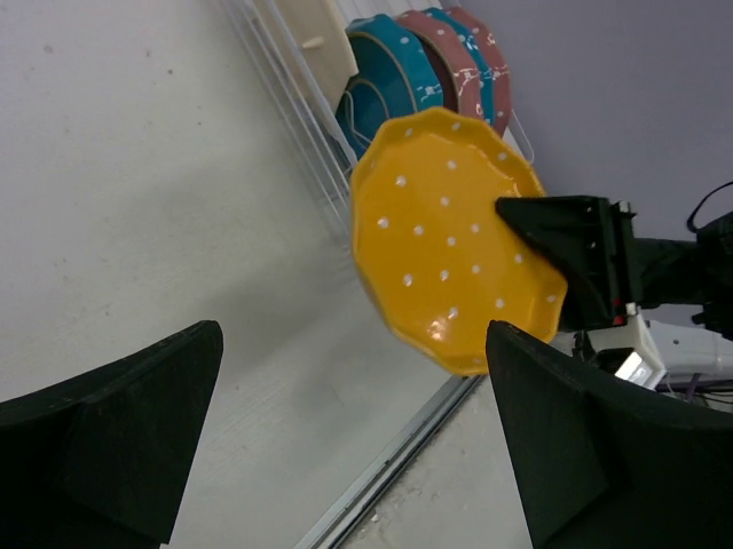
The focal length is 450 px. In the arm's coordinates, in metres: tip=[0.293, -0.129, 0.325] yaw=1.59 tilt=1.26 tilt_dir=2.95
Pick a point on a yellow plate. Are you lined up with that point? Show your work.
Yellow plate: pixel (443, 269)
Spot straight below the gripper: (171, 391)
Offset right in the image ≈ 0.128 m
Offset up in the image ≈ 0.073 m
Image right, in the arm's axes = (cos(yaw), sin(yaw)) = (cos(1.59), sin(1.59)) = (-0.019, 1.000)
Image up, in the arm's axes = (-sin(yaw), cos(yaw)) = (-1.000, -0.019)
Move = offset right * image right + offset up * image up = 0.128 * (-0.019, 1.000) + 0.073 * (-1.000, -0.019) = (-0.075, 0.127) m
Target = tip + move = (0.293, -0.129) + (-0.075, 0.127) = (0.218, -0.002) m
Distance to move = sqrt((-0.075)^2 + 0.127^2) = 0.147 m
Lined up (within 0.02 m)? 0.147 >= 0.02, so no
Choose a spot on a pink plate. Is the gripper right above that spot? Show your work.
Pink plate: pixel (439, 39)
Spot straight below the gripper: (171, 391)
Offset right in the image ≈ 0.176 m
Offset up in the image ≈ 0.338 m
Image right, in the arm's axes = (cos(yaw), sin(yaw)) = (cos(1.59), sin(1.59)) = (-0.019, 1.000)
Image up, in the arm's axes = (-sin(yaw), cos(yaw)) = (-1.000, -0.019)
Move = offset right * image right + offset up * image up = 0.176 * (-0.019, 1.000) + 0.338 * (-1.000, -0.019) = (-0.341, 0.170) m
Target = tip + move = (0.293, -0.129) + (-0.341, 0.170) = (-0.048, 0.041) m
Distance to move = sqrt((-0.341)^2 + 0.170^2) = 0.381 m
Lined up (within 0.02 m)? 0.381 >= 0.02, so no
